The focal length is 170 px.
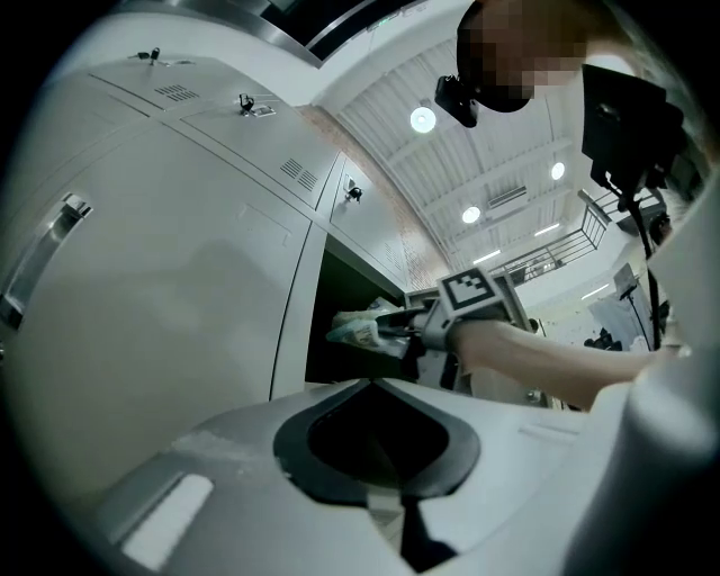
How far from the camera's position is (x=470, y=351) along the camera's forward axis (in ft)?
0.527

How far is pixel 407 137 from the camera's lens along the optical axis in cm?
282.2

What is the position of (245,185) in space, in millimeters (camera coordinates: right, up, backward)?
(-141, 128, -161)

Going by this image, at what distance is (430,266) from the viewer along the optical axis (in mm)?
2605

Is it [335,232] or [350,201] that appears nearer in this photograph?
[335,232]

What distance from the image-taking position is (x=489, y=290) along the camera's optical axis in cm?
16.8

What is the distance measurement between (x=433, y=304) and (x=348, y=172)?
451mm

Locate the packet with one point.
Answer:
(362, 327)

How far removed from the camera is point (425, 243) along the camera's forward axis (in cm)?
308.4

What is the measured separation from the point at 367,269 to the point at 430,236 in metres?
4.093

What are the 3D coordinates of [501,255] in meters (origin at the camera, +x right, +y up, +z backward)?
(4.607, 1.160, -4.684)

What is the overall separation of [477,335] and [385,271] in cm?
23.4

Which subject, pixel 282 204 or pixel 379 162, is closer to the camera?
pixel 282 204

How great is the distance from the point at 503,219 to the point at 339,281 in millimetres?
5762

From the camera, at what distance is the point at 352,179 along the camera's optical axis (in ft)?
1.448

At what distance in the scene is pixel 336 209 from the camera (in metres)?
0.306

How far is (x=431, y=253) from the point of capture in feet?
10.275

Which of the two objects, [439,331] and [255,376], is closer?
[255,376]
